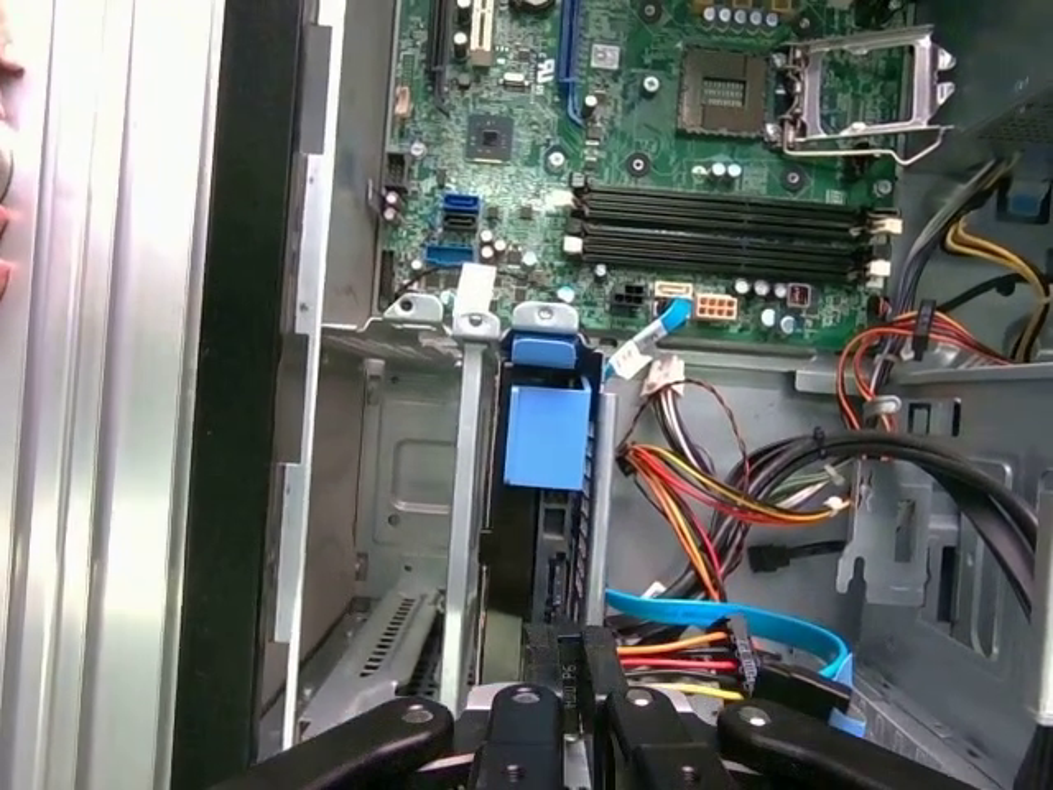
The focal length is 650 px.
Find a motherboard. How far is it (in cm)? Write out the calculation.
Position in the image: (583, 147)
Opposite edges: (388, 149), (894, 177)
Size in pixels = sqrt((894 - 388)**2 + (177 - 149)**2) = 507 px
Physical size ~ 24.1 cm
Distance from the camera = focal length * physical size / size in pixels = 650 * 24.1 / 507 = 30.9 cm
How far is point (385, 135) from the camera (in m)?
0.31
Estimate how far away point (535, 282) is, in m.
0.31
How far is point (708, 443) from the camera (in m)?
0.32
